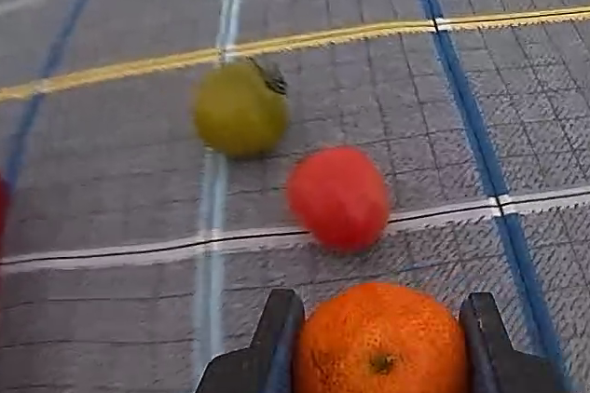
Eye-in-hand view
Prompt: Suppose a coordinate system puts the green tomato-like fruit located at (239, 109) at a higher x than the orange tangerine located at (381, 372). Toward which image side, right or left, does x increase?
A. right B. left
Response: B.

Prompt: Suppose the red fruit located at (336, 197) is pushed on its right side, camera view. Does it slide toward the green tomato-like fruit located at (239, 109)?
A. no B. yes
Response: B.

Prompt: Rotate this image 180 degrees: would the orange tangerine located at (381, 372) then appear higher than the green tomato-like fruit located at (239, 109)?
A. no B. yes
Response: B.

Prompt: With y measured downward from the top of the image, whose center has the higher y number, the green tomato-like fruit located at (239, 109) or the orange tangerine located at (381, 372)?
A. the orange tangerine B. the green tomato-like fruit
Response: A.

